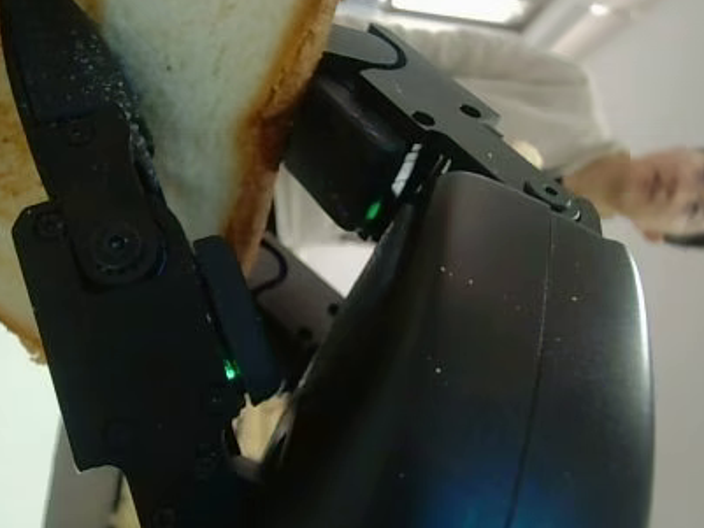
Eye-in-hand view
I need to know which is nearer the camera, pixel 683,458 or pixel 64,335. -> Pixel 64,335.
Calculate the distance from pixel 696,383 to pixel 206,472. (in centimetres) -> Roughly 283.4cm.
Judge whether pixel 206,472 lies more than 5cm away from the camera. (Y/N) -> Y.
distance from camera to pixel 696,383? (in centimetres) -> Roughly 243.9cm.
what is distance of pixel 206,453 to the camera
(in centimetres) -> Roughly 6.4cm.
